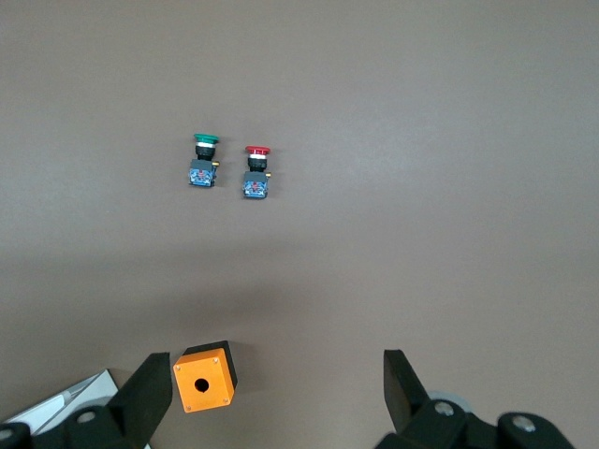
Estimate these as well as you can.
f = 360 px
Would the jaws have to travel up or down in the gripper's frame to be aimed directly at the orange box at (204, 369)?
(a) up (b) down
b
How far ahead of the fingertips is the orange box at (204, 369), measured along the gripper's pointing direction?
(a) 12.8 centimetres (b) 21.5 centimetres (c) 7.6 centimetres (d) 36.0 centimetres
d
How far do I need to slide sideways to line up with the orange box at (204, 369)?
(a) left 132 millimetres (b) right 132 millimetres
a
